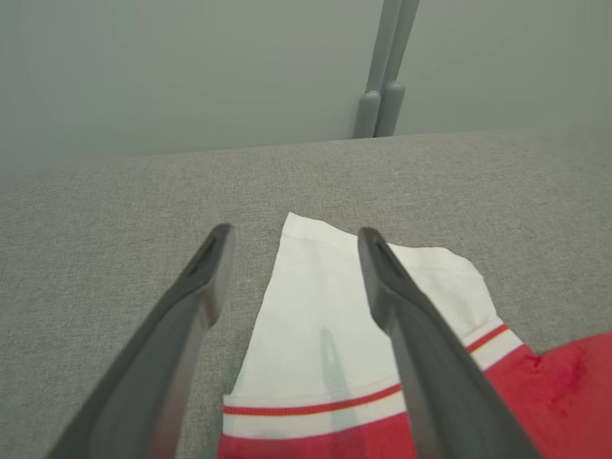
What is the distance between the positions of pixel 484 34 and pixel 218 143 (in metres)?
0.511

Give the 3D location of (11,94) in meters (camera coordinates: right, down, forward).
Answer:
(-0.442, -0.203, 0.416)

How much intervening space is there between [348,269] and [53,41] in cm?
49.7

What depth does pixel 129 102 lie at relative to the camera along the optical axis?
1.557 ft

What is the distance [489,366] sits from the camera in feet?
0.573

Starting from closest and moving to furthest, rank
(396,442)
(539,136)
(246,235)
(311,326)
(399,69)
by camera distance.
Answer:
1. (396,442)
2. (311,326)
3. (246,235)
4. (539,136)
5. (399,69)

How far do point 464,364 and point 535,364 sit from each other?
15.7cm

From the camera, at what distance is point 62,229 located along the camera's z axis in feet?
0.706

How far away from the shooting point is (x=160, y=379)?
0.060m

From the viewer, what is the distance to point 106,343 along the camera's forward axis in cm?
17.2

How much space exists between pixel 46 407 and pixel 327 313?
160 millimetres

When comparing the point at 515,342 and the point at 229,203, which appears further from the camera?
the point at 229,203

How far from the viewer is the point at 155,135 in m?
0.530

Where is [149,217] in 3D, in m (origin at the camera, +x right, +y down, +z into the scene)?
(-0.117, -0.009, 0.225)

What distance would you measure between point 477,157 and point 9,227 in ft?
1.297

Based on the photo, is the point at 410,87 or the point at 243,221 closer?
the point at 243,221

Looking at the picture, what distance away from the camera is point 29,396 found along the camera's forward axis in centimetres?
15.4

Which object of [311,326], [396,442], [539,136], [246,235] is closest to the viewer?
[396,442]

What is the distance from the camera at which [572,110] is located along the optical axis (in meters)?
0.739

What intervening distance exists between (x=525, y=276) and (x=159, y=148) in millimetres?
565

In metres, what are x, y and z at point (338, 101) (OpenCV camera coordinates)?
(0.059, -0.237, 0.570)

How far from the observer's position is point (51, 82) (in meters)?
0.420

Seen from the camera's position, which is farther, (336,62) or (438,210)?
(336,62)
